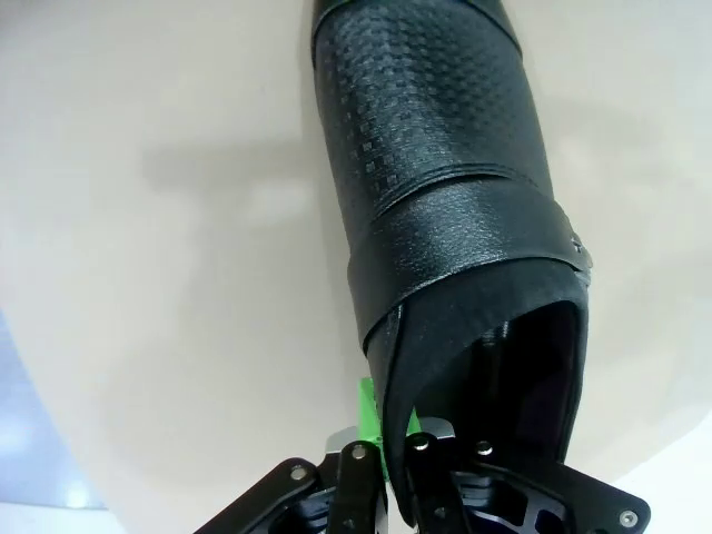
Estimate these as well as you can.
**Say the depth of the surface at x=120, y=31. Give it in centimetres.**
12.9 cm

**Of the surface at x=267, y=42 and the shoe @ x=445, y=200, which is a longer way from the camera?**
the surface at x=267, y=42

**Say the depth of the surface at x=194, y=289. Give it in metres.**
0.176 m

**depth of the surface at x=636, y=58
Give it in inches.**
6.9 in

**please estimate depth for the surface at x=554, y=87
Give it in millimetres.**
175 mm

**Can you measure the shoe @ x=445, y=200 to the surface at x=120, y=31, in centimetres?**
16.1 cm

